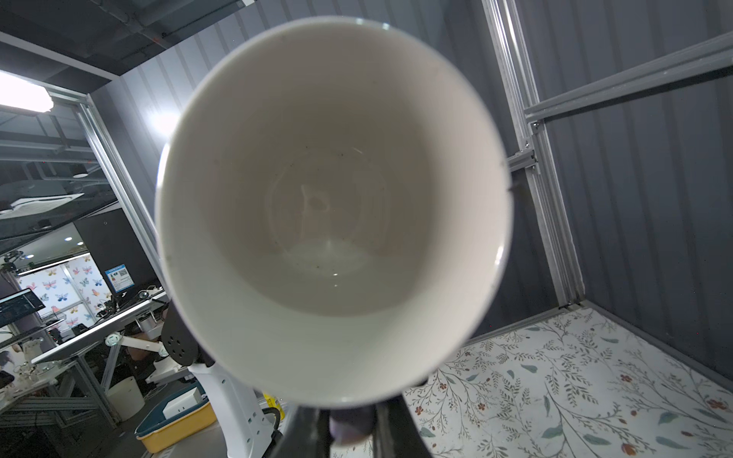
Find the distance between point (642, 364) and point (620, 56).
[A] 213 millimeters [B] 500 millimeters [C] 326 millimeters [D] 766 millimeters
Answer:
[B]
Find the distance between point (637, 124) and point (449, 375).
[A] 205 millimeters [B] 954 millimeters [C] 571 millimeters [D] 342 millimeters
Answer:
[C]
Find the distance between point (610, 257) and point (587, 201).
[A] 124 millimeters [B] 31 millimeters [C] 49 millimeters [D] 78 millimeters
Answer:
[A]
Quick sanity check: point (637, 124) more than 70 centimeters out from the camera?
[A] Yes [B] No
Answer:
[B]
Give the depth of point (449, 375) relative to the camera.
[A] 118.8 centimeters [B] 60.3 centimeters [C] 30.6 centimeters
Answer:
[B]
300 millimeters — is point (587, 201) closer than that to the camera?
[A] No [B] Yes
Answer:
[A]
